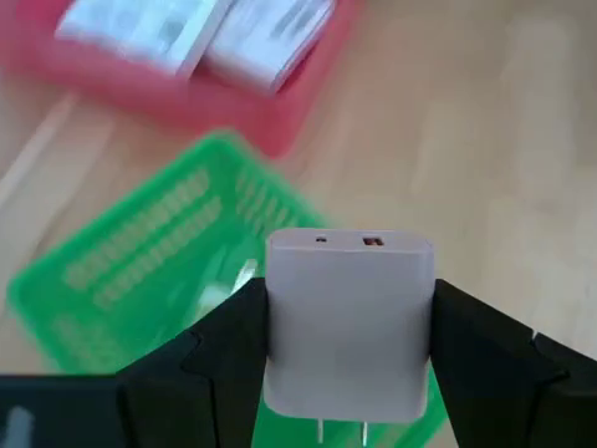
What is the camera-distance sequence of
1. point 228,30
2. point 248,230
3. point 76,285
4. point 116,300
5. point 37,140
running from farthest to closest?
point 228,30 → point 37,140 → point 248,230 → point 116,300 → point 76,285

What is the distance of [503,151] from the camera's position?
263mm

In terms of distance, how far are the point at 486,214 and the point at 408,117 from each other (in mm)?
82

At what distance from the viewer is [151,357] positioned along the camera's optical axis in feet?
0.21

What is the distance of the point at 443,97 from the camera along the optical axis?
0.28m

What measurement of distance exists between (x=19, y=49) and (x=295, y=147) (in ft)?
0.55

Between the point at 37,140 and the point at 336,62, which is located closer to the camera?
the point at 37,140

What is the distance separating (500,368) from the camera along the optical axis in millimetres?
67

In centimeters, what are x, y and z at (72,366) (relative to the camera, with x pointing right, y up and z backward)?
(-8.6, -5.4, -15.1)

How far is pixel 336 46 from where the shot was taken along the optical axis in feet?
0.94

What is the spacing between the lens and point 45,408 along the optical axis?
0.04 metres

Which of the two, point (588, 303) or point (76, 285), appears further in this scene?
point (588, 303)

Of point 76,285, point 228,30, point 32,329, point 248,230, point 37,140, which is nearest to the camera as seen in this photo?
point 32,329

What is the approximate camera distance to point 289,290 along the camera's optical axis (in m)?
0.10

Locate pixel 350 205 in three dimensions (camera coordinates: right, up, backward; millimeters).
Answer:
(31, 11, -240)

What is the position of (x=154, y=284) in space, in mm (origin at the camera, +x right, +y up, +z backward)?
(-75, -32, -210)

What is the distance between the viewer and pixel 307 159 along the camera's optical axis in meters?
0.25

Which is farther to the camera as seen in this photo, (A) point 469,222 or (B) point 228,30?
(B) point 228,30

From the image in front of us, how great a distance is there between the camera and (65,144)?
0.813 feet

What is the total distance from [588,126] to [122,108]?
31.0cm

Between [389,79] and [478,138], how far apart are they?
73 mm

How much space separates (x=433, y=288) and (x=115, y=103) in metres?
0.23

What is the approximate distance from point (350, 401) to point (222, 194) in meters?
0.13
